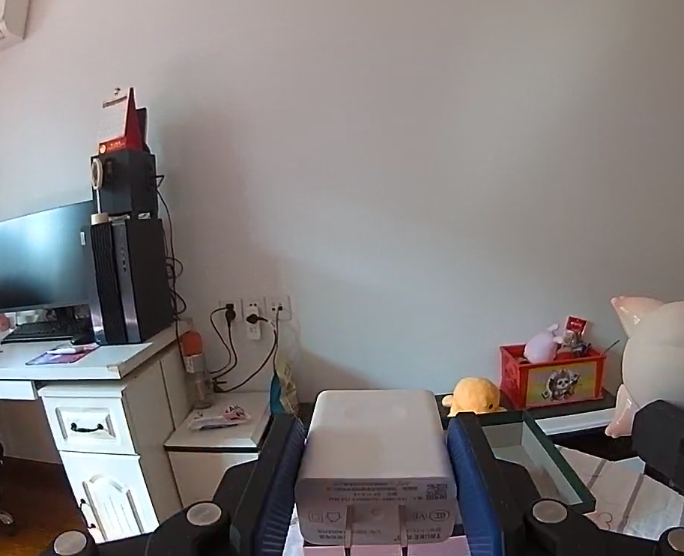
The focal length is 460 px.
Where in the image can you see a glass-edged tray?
[530,457]

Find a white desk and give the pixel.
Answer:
(23,353)

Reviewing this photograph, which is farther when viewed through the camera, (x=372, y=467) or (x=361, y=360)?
(x=361, y=360)

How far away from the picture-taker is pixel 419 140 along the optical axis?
4.918ft

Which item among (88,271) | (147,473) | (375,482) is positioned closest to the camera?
(375,482)

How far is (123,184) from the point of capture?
127.2 cm

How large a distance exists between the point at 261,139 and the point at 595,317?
136.4 centimetres

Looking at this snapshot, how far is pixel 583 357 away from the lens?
133.9 centimetres

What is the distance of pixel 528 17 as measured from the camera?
4.726ft

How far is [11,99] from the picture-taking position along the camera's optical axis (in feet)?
5.072

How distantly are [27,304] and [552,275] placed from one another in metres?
1.936

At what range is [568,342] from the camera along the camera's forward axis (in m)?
1.464

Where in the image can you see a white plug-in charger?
[373, 457]

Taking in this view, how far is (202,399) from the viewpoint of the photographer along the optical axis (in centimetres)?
148.6

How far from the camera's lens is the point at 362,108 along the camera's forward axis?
1.497 meters

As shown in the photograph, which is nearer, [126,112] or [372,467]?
[372,467]

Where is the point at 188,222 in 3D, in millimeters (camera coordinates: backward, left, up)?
(-1551, 538, 199)

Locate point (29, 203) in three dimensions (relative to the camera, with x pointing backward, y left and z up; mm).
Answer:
(-1578, 1296, 326)

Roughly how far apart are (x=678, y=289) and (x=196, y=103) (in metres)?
1.983

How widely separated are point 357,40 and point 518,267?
0.979 m
